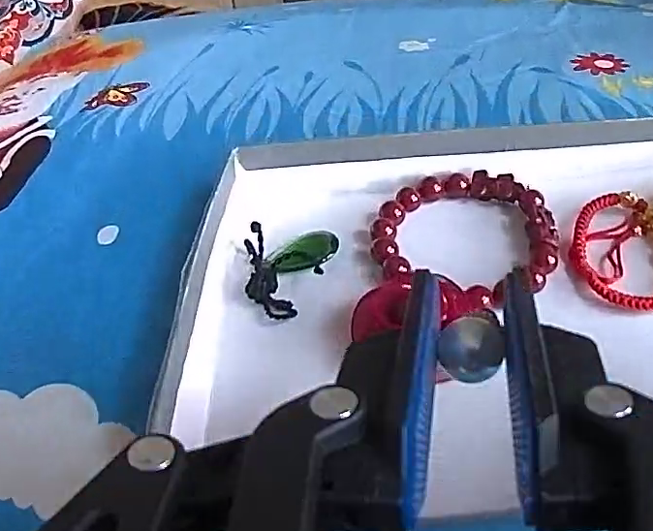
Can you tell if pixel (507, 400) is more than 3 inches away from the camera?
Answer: yes
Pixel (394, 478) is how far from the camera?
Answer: about 2.7 inches
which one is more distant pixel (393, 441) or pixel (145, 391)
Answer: pixel (145, 391)
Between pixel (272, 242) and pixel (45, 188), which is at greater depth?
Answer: pixel (45, 188)
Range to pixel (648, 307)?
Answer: about 7.9 inches
